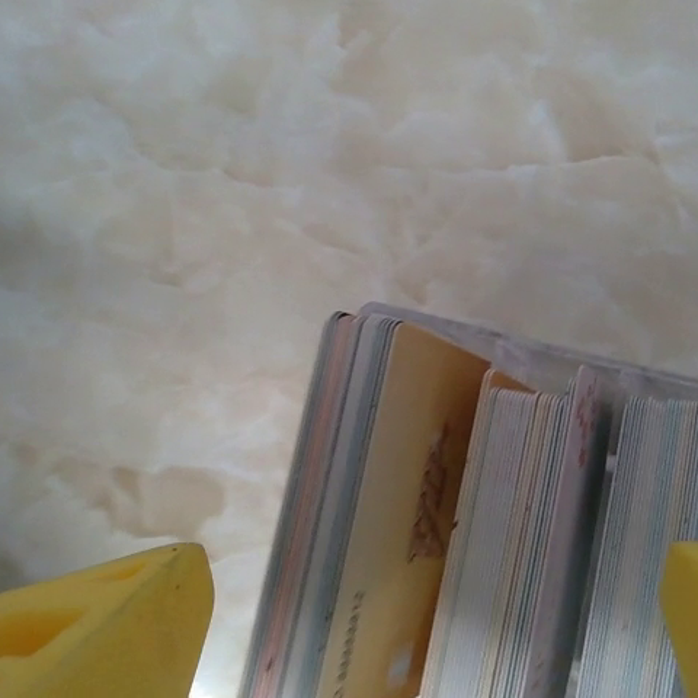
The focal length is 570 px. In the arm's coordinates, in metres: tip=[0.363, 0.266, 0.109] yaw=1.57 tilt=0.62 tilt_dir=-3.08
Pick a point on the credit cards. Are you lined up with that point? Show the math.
Credit cards: at (463, 538)
Going straight down, the gripper lands at: (442, 540)
Offset right in the image: about 0.004 m
Offset up in the image: about 0.000 m
Image right, in the arm's axes = (cos(yaw), sin(yaw)) = (cos(1.57), sin(1.57)) = (0.001, 1.000)
Image up, in the arm's axes = (-sin(yaw), cos(yaw)) = (-1.000, 0.001)
Move = offset right * image right + offset up * image up = 0.004 * (0.001, 1.000) + 0.000 * (-1.000, 0.001) = (0.000, 0.004) m
Goal = tip + move = (0.363, 0.266) + (0.000, 0.004) = (0.363, 0.270) m
Length of the move = sqrt(0.000^2 + 0.004^2) = 0.004 m
Lined up (within 0.02 m)? 0.004 < 0.02, so yes
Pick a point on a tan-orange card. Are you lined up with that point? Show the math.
Tan-orange card: at (391, 509)
Going straight down, the gripper lands at: (442, 540)
Offset right in the image: about -0.011 m
Offset up in the image: about 0.007 m
Image right, in the arm's axes = (cos(yaw), sin(yaw)) = (cos(1.57), sin(1.57)) = (0.001, 1.000)
Image up, in the arm's axes = (-sin(yaw), cos(yaw)) = (-1.000, 0.001)
Move = offset right * image right + offset up * image up = -0.011 * (0.001, 1.000) + 0.007 * (-1.000, 0.001) = (-0.007, -0.011) m
Goal = tip + move = (0.363, 0.266) + (-0.007, -0.011) = (0.356, 0.255) m
Length of the move = sqrt((-0.007)^2 + (-0.011)^2) = 0.013 m
Lined up (within 0.02 m)? 0.013 < 0.02, so yes
